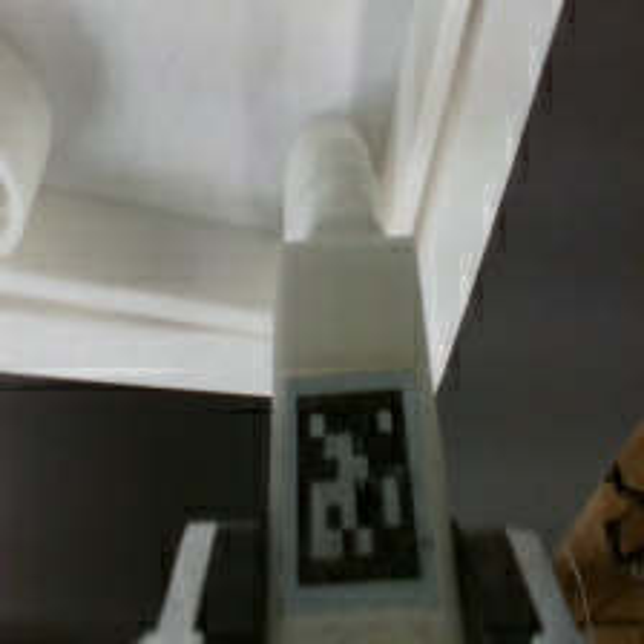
depth to the point at (41, 536) (centimetres): 27.9
the point at (544, 501) depth estimate (centimetres): 29.5
the point at (544, 501)–the point at (501, 429) distance (centimetres): 6.6
